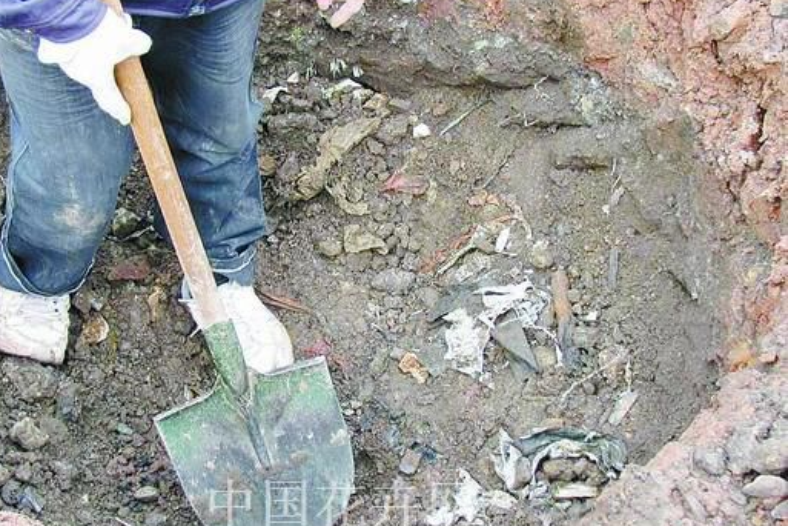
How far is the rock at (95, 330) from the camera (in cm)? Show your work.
Edge pixels: (96, 312), (96, 344)
Real size ~ 8.8 cm
Size in pixels = 344 - 312 = 32 px
Focal length ~ 1150 px
Depth = focal length * real size / size in pixels = 1150 * 8.8 / 32 = 316.2 cm
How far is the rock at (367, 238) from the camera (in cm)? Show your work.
Edge pixels: (342, 245), (387, 245)
Real size ~ 13.0 cm
Size in pixels = 387 - 342 = 45 px
Depth = focal length * real size / size in pixels = 1150 * 13.0 / 45 = 332.2 cm
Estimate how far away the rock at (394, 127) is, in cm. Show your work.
Edge pixels: (376, 129), (410, 129)
Real size ~ 10.4 cm
Size in pixels = 410 - 376 = 34 px
Depth = focal length * real size / size in pixels = 1150 * 10.4 / 34 = 351.8 cm
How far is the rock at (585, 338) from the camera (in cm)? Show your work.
Edge pixels: (572, 336), (598, 336)
Real size ~ 6.9 cm
Size in pixels = 598 - 572 = 26 px
Depth = focal length * real size / size in pixels = 1150 * 6.9 / 26 = 305.2 cm
